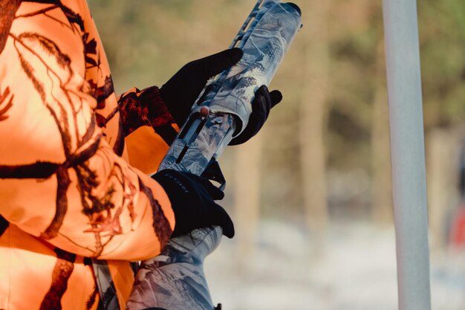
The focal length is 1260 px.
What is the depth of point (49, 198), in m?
1.742
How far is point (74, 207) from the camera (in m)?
1.750
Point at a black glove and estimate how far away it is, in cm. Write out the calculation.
Pixel: (194, 82)
Endpoints: (166, 107), (236, 47)
Size in pixels = sqrt((236 - 166)^2 + (107 - 47)^2) = 92 px
Actual size: about 14.0 cm
Distance from the camera = focal length * actual size / size in pixels = 1260 * 14.0 / 92 = 191.7 cm
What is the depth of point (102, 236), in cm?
176.1
